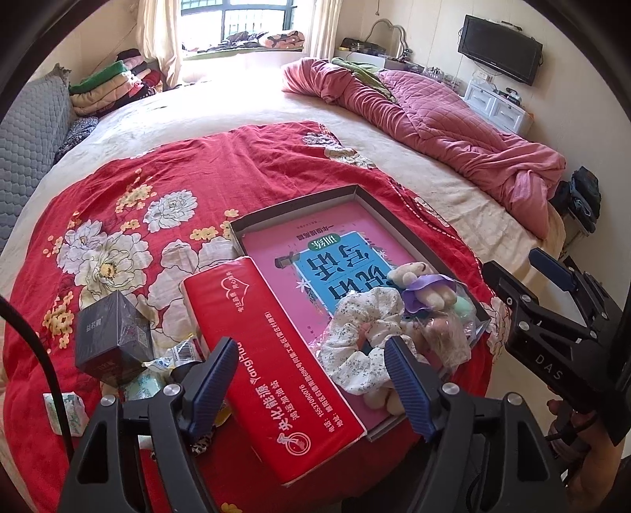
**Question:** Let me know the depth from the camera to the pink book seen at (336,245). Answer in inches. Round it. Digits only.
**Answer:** 13

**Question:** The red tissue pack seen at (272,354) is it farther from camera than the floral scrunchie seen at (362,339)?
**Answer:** No.

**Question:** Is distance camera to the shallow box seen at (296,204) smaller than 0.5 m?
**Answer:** Yes.

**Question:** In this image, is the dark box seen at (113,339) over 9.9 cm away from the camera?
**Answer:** Yes.

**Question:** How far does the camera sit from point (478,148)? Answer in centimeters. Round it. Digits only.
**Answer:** 55

